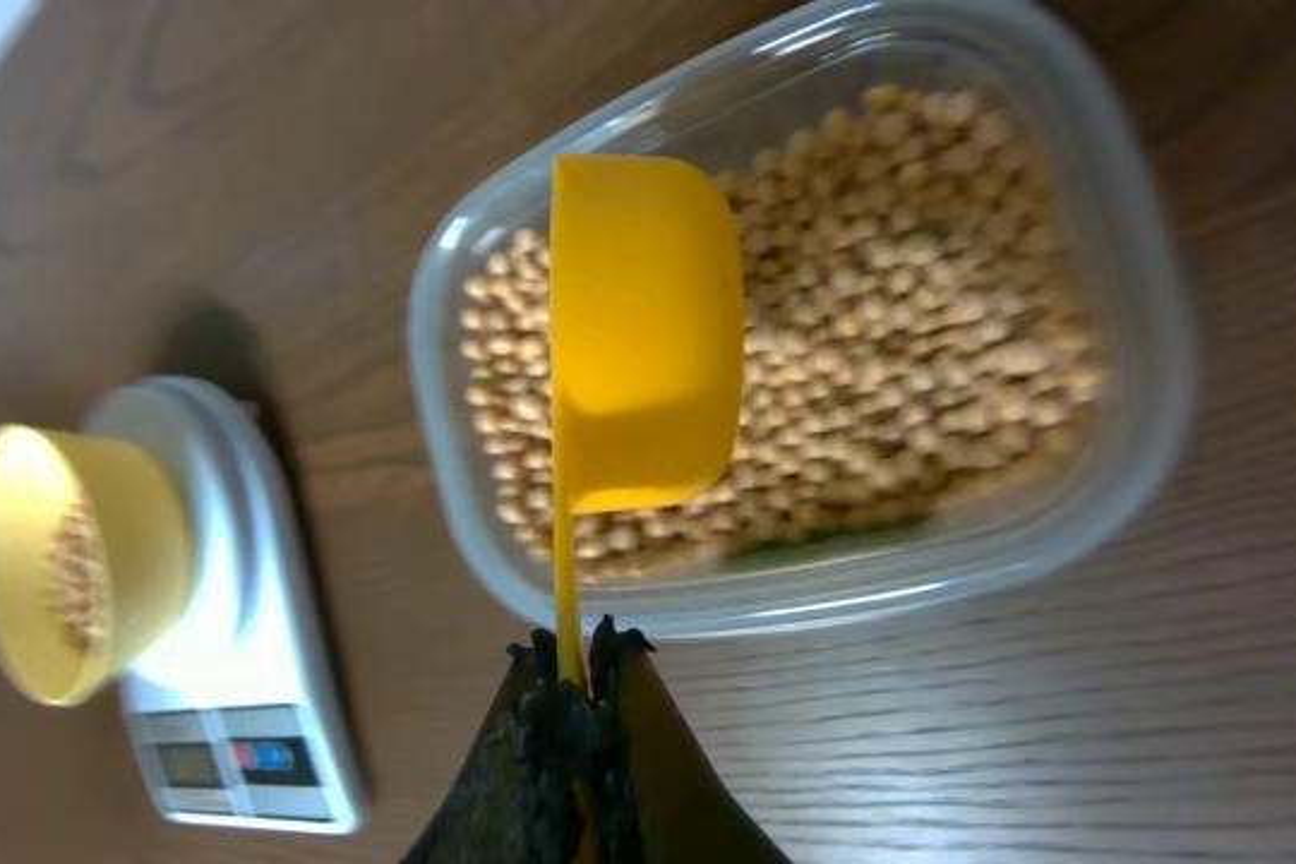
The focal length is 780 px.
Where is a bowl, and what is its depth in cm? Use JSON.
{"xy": [87, 471], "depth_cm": 30.4}
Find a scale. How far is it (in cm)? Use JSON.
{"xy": [231, 704], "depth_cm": 35.8}
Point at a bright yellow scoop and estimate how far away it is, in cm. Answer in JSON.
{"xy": [646, 337], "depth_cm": 11.1}
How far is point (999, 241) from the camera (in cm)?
15.8
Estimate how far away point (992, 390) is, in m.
0.162
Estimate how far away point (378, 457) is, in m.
0.324
